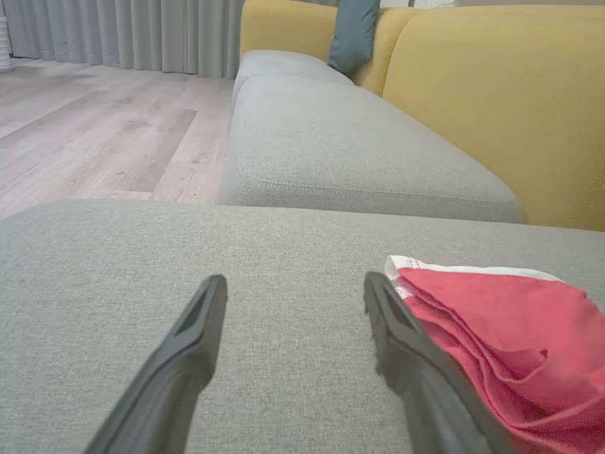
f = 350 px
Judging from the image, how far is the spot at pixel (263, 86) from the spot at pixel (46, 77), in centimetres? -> 232.5 cm
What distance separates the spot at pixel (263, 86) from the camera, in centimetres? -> 119.0 cm
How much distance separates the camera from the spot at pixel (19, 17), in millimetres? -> 3029 mm
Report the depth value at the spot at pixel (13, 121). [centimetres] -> 165.3 cm
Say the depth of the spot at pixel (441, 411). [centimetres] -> 6.2 cm
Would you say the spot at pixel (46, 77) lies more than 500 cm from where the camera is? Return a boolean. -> false
